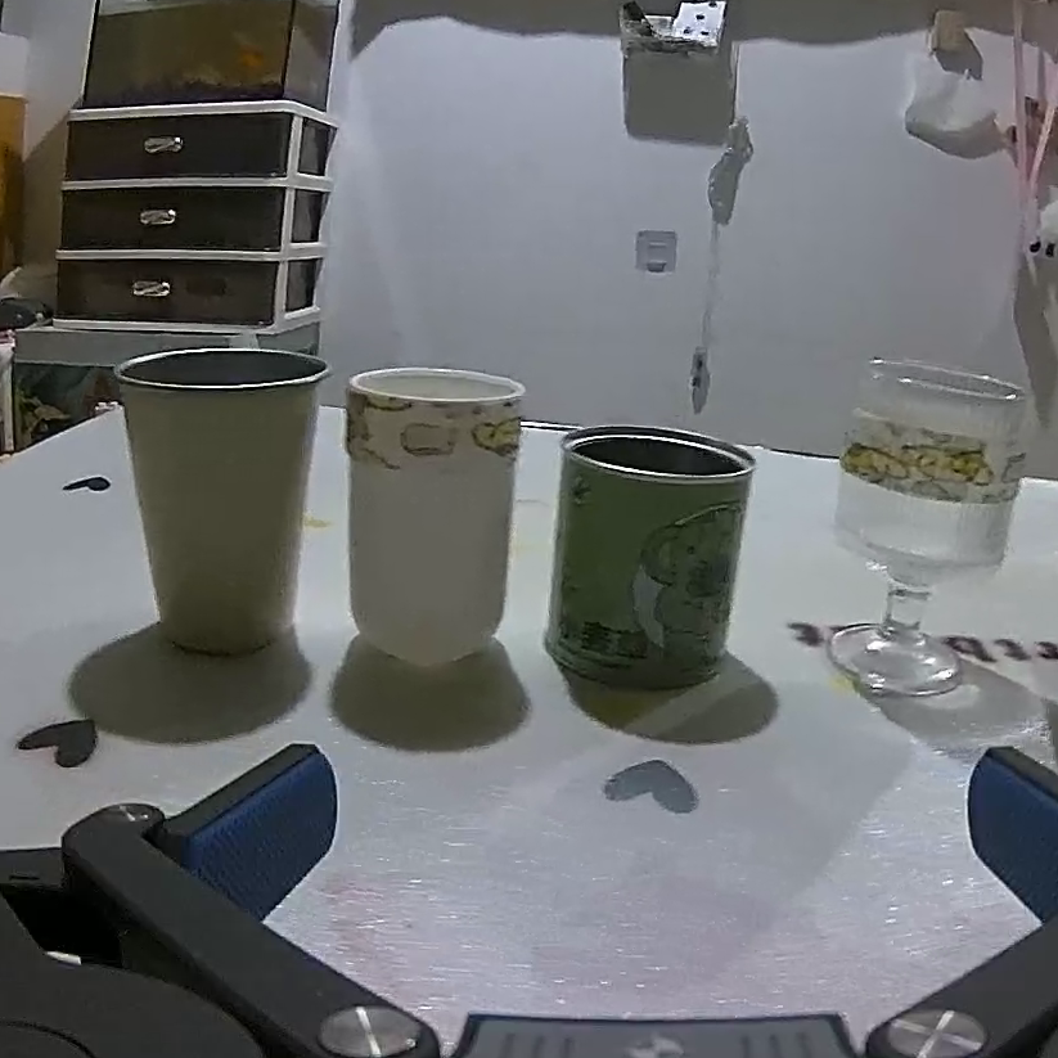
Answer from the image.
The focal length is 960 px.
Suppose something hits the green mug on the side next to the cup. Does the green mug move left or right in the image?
Right.
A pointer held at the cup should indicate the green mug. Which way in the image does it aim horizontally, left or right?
Right.
